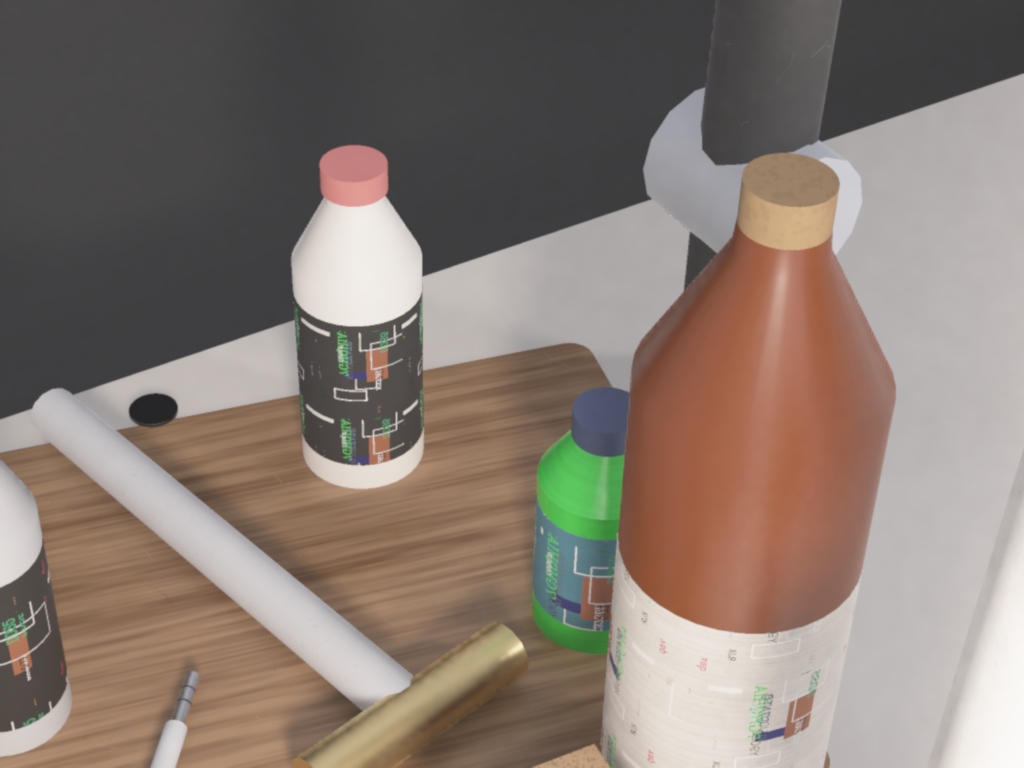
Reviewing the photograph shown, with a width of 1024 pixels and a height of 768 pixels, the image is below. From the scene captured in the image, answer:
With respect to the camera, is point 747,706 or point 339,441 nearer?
point 747,706

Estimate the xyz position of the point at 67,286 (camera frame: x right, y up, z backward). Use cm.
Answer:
(-30.8, 6.7, -132.2)

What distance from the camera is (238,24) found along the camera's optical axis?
127.6 cm

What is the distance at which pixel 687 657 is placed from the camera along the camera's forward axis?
667 mm

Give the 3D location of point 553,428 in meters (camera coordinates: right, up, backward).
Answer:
(0.021, -0.023, -0.969)

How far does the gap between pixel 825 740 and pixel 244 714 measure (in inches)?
9.95

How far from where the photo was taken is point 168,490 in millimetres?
890

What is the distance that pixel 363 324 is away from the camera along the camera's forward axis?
867mm

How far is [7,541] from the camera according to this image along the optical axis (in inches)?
28.90

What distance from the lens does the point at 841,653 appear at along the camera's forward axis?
2.267 ft

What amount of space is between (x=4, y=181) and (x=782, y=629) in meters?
0.762

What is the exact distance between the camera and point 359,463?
92.1 centimetres

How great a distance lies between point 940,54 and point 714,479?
116.2cm

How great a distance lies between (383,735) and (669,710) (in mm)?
146

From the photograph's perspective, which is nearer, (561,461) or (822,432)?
(822,432)

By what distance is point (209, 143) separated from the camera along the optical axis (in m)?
1.318
